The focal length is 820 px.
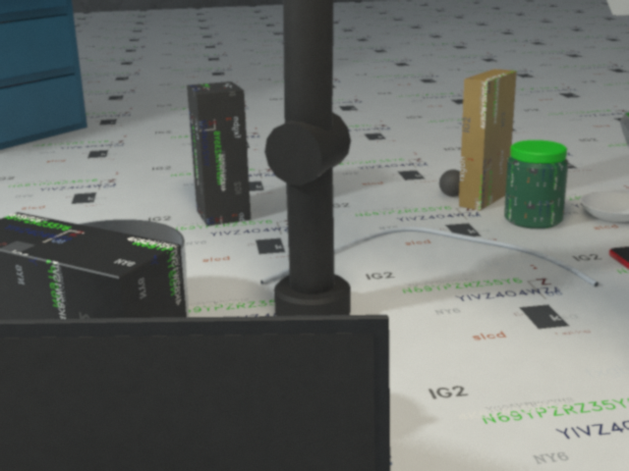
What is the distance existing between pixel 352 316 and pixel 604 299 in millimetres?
553

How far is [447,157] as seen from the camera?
4.855ft

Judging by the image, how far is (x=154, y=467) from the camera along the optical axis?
0.474 metres

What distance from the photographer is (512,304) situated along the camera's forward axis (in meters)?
0.919

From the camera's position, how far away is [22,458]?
0.475 metres

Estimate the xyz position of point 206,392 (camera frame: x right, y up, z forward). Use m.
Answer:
(-0.061, -0.090, 0.468)

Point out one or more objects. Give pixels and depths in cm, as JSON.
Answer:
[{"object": "ball", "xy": [450, 183], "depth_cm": 124.8}]

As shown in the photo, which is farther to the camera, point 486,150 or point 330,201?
point 486,150

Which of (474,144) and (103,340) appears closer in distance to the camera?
(103,340)

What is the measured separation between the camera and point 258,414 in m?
0.469

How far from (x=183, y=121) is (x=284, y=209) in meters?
0.644

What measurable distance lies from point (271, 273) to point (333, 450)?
0.554m

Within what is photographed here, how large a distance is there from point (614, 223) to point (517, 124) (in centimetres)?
59.1

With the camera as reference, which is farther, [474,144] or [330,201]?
[474,144]

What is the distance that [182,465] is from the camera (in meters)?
0.473

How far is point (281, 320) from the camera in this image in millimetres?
463

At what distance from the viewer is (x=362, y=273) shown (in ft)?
3.311

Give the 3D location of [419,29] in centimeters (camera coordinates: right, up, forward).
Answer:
(39.8, 78.2, 312.5)
